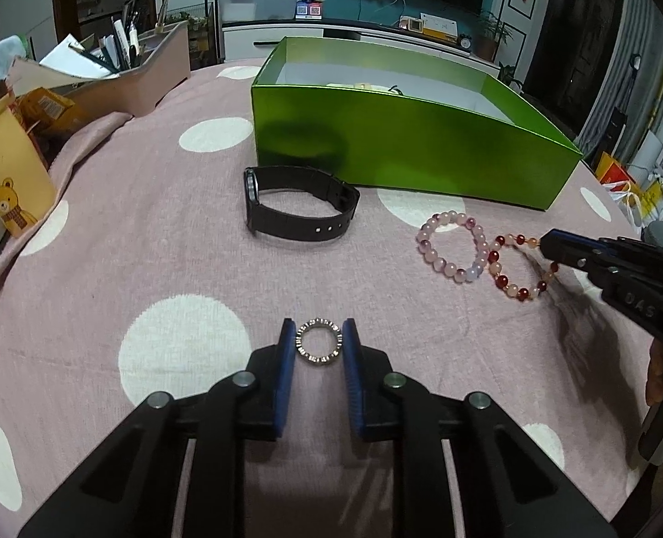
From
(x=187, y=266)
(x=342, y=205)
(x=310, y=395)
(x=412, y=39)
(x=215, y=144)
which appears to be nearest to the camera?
(x=310, y=395)

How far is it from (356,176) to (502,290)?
127 millimetres

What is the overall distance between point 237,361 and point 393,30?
2.008 m

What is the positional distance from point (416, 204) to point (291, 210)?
0.090 metres

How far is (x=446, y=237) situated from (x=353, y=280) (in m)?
0.076

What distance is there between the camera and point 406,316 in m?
0.143

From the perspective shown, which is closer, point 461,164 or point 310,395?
point 310,395

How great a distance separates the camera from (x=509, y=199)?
0.207m

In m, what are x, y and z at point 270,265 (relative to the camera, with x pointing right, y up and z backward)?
(-0.033, 0.002, -0.151)

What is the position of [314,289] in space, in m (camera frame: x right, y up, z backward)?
(-0.009, -0.010, -0.147)

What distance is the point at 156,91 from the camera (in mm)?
255

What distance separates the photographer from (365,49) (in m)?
0.258

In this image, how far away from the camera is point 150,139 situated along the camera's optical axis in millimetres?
217

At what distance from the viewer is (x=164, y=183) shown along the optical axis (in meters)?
0.181

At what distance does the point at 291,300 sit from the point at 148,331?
0.078 m

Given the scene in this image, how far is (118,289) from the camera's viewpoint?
12.9 cm

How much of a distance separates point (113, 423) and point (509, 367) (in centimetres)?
20.8

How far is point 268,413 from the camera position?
6.9cm

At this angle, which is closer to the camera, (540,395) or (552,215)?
(540,395)

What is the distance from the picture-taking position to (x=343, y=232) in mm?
170

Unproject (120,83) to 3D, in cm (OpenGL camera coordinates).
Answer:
(-24.3, 21.2, -20.1)

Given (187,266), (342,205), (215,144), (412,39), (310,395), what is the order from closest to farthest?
(310,395) < (187,266) < (342,205) < (215,144) < (412,39)

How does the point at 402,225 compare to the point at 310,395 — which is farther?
the point at 402,225
